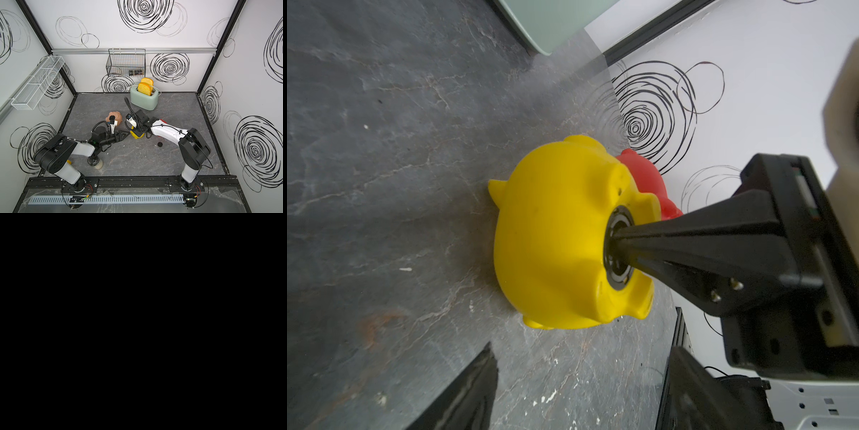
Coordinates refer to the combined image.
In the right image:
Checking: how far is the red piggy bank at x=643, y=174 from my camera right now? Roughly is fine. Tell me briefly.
Estimated at 274 millimetres.

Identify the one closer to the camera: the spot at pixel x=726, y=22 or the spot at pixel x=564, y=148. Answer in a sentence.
The spot at pixel x=564, y=148 is closer.

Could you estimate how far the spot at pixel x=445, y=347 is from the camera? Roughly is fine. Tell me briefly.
About 133 millimetres from the camera.

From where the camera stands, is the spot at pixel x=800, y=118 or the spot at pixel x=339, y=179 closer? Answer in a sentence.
Pretty sure it's the spot at pixel x=339, y=179.

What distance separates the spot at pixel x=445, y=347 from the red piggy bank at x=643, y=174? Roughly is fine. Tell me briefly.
Roughly 235 millimetres in a straight line.

